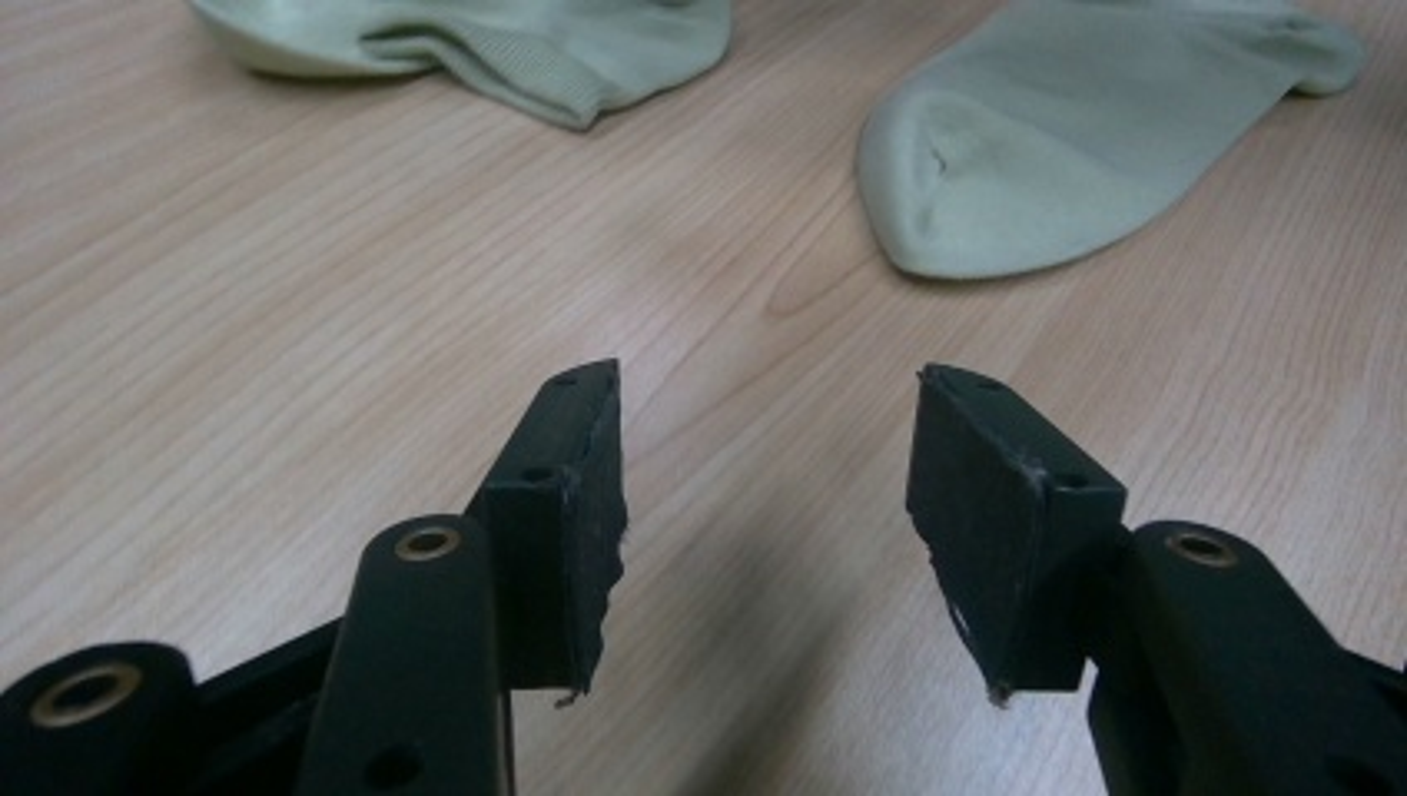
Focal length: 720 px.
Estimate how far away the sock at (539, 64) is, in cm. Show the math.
Real size ~ 12.1 cm
Endpoints: (243, 64), (711, 64)
Size in the image = 711 - 243 = 468 px
Depth = focal length * real size / size in the image = 720 * 12.1 / 468 = 18.6 cm
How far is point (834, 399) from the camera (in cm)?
14.4
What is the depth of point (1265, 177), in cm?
19.0
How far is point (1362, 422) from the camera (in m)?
0.148
